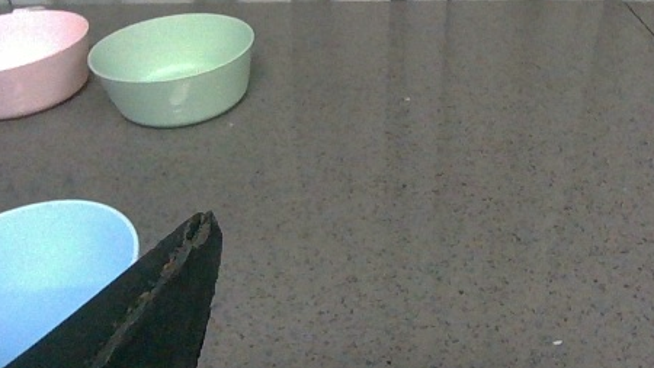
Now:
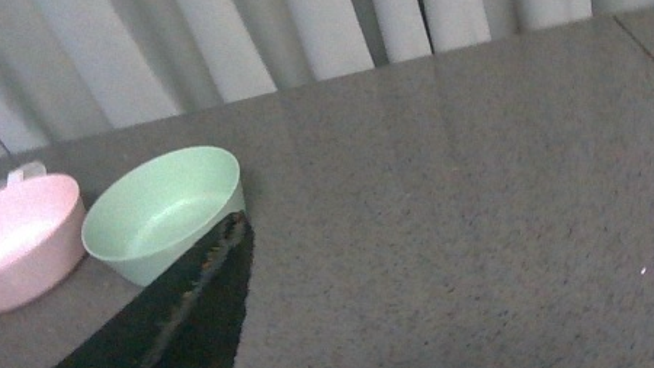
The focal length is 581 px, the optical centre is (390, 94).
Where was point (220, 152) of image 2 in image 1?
[238, 22]
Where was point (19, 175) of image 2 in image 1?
[27, 10]
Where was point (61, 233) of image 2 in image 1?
[66, 58]
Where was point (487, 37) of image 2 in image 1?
out of view
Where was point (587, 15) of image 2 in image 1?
out of view
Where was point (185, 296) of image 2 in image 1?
on the gripper
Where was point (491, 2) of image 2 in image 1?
out of view
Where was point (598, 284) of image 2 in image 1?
[580, 191]
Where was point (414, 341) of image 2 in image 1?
[400, 204]
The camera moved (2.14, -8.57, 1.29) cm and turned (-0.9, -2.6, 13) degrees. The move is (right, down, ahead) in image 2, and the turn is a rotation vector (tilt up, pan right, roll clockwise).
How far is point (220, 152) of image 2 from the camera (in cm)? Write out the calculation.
Match in image 1: (238, 22)
Lens distortion: small
Without the rotation = (238, 22) rotated by (0.9, 2.6, -13) degrees = (252, 46)
Parallax in y = 46 - 152 = -106 px
Pixels from centre = 46 - 94 = -48 px
Depth = (focal length * move down - pixels from centre * move ahead) / parallax = (581 * (-8.57) - (-48) * 1.29) / (-106) = (-4979.17 - (-61.92)) / (-106) = -4917.25 / (-106) = 46.4 cm
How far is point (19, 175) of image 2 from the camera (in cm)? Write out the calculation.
Match in image 1: (27, 10)
Lens distortion: small
Without the rotation = (27, 10) rotated by (0.9, 2.6, -13) degrees = (52, 82)
Parallax in y = 82 - 175 = -93 px
Pixels from centre = 82 - 94 = -12 px
Depth = (focal length * move down - pixels from centre * move ahead) / parallax = (581 * (-8.57) - (-12) * 1.29) / (-93) = (-4979.17 - (-15.48)) / (-93) = -4963.69 / (-93) = 53.4 cm
